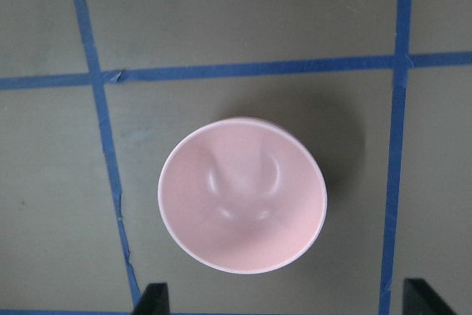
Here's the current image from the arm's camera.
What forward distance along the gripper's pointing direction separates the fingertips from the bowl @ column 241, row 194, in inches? 6 in or so.
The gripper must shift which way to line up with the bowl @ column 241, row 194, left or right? Left!
